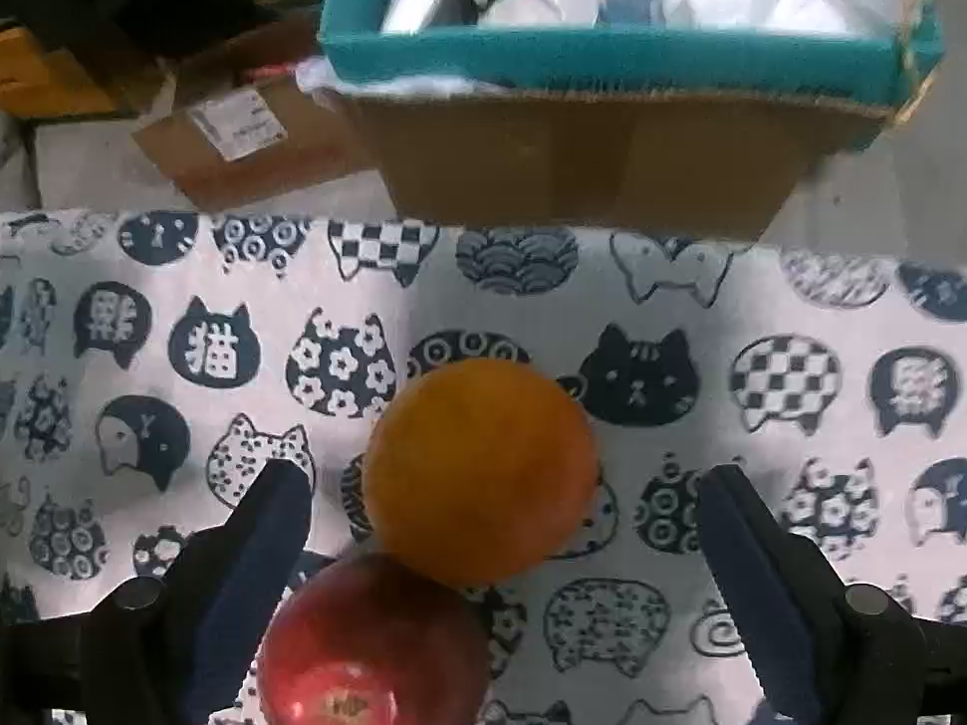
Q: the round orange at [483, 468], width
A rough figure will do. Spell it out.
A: Six centimetres
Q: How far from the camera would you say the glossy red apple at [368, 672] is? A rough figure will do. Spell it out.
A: Thirteen centimetres
